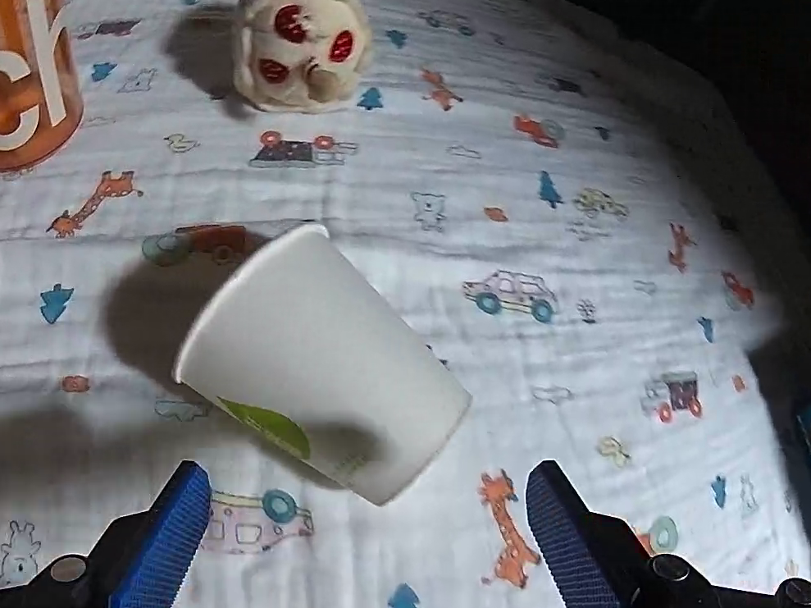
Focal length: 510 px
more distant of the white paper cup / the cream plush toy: The cream plush toy.
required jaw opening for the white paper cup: 8.3 cm.
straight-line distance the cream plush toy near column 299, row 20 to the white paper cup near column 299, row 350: 17.4 cm.
